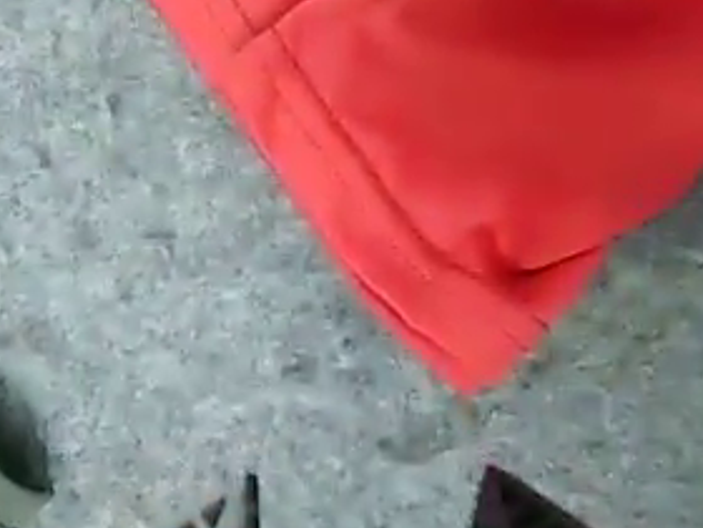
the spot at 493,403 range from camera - 10 inches
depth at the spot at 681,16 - 9 inches
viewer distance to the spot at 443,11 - 10 inches
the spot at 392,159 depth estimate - 10 inches
